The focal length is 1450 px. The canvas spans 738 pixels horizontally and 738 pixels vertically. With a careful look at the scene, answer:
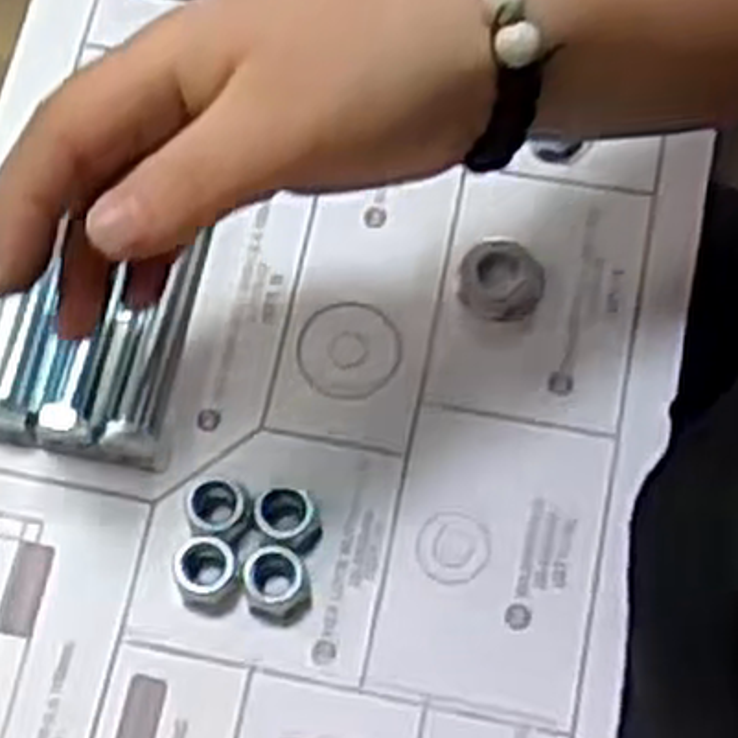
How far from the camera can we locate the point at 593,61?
35.1cm

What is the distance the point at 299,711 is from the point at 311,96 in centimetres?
16.8

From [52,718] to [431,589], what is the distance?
0.365 ft

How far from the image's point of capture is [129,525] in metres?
0.411

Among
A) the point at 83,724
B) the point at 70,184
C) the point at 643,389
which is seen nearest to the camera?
the point at 70,184

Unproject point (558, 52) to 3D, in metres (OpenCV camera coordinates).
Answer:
(0.043, -0.072, 0.340)

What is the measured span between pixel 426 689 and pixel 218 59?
7.00 inches

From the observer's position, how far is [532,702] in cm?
39.2

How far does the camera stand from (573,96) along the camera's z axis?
14.03 inches

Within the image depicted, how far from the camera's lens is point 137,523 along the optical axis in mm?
411

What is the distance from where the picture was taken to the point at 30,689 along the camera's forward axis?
0.391 meters

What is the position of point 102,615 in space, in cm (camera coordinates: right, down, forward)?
(-7.5, 6.9, 39.9)

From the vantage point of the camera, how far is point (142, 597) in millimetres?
403

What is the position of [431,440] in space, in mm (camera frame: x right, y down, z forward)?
(18, 21, 425)

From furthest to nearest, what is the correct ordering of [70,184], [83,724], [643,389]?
1. [643,389]
2. [83,724]
3. [70,184]

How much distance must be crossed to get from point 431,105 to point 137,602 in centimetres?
16.3

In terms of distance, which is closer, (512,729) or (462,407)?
(512,729)

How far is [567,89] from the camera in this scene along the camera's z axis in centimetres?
35.3

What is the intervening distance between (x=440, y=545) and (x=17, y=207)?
0.156 meters

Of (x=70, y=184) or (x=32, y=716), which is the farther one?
(x=32, y=716)

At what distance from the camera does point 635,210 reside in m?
0.452

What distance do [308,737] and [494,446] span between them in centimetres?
10.0

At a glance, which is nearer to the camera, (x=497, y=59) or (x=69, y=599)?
(x=497, y=59)
